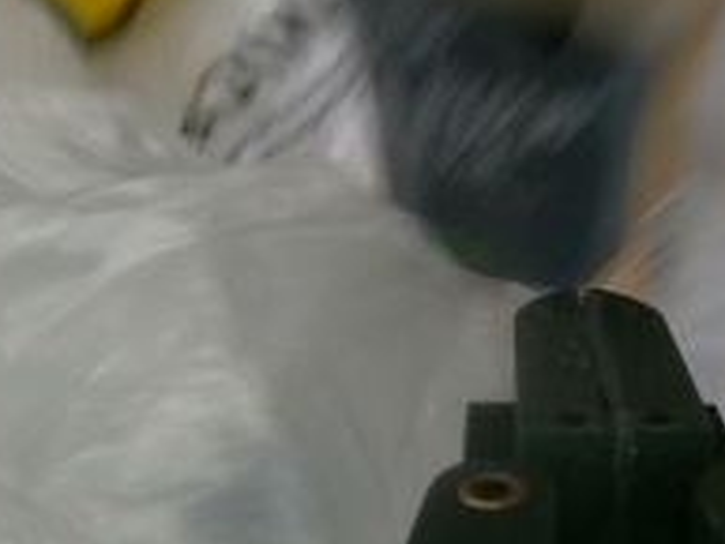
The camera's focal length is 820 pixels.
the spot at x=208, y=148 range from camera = 19.8 centimetres
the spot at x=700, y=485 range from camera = 6.8 centimetres
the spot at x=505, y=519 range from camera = 6.6 centimetres
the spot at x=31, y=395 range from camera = 18.7 centimetres
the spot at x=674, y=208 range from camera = 18.1 centimetres
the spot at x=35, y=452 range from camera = 18.3 centimetres
